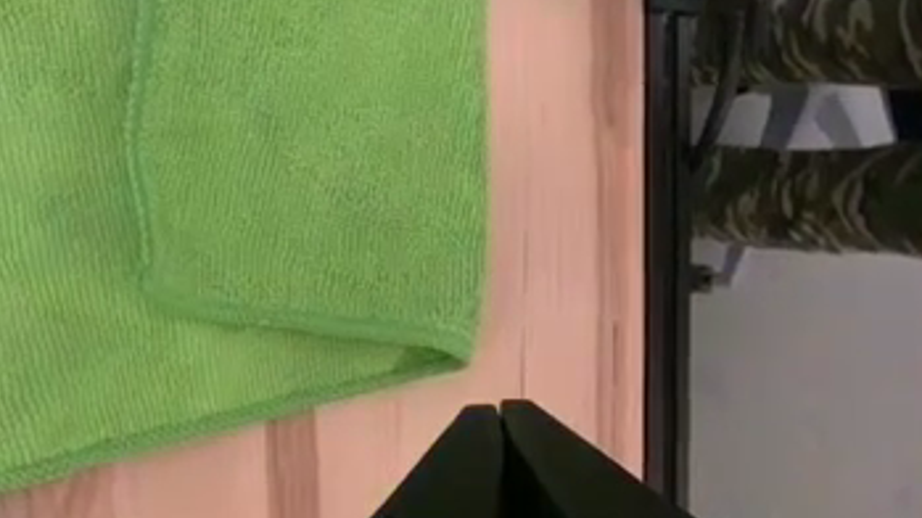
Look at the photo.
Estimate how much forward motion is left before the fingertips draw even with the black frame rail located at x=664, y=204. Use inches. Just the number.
8
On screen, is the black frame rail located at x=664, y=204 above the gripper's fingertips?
yes
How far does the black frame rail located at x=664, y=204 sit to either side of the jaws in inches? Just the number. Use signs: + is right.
3
